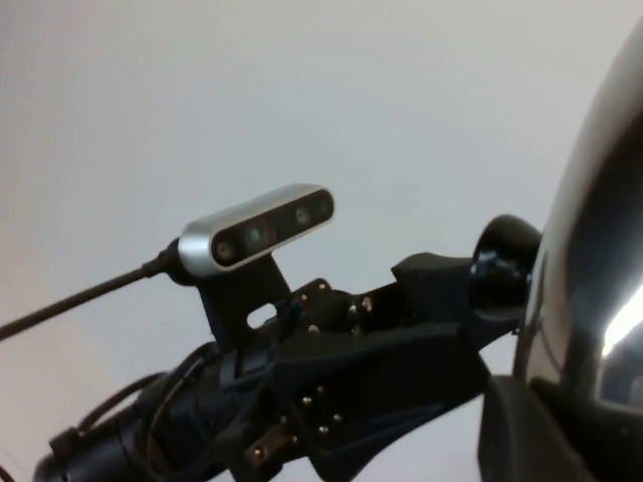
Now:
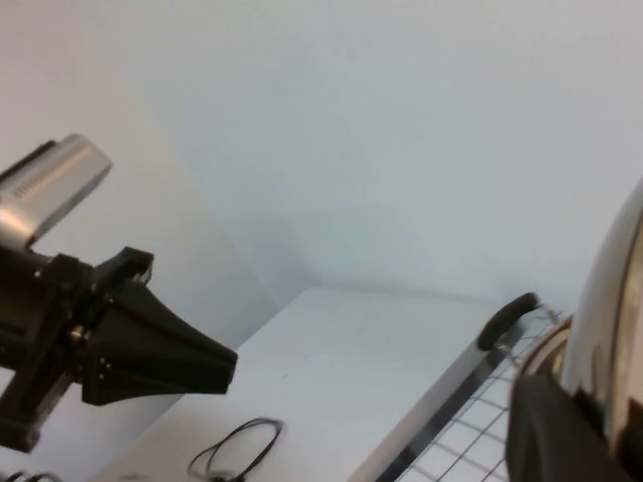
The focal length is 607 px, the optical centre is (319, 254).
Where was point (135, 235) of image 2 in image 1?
out of view
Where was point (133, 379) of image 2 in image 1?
moved
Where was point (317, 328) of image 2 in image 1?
out of view
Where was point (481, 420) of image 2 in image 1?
out of view
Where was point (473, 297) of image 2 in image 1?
out of view
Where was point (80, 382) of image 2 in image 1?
moved
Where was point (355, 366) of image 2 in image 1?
out of view
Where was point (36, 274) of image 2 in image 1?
moved
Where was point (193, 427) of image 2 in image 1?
out of view
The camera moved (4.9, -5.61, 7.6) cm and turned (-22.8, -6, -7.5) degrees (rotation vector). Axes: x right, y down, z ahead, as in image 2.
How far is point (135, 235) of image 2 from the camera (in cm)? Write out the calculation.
Same point in image 1: out of view, so can't triangulate
Depth by eye ≈ 150.7 cm
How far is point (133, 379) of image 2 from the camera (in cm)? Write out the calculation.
Same point in image 1: it moved, so can't triangulate
Depth by eye ≈ 31.7 cm
